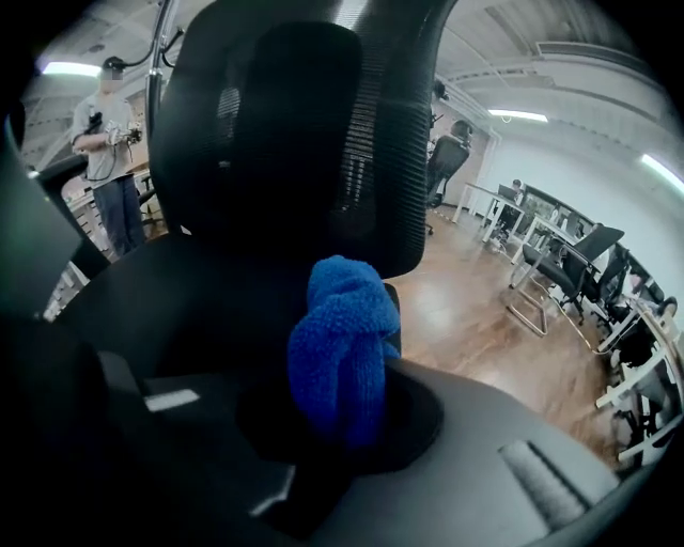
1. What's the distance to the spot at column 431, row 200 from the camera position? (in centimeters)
166.5 centimeters.
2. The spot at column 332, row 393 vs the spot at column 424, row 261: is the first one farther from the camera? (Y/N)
N.
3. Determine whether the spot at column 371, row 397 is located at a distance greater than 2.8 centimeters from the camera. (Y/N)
Y.
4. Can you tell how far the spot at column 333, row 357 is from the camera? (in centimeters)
6.5 centimeters.
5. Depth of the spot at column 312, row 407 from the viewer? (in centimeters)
6.3 centimeters.
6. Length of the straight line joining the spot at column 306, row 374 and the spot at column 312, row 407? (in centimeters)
1.8 centimeters.
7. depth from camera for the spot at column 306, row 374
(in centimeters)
6.5 centimeters.
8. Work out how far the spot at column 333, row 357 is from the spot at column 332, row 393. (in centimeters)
1.9 centimeters.
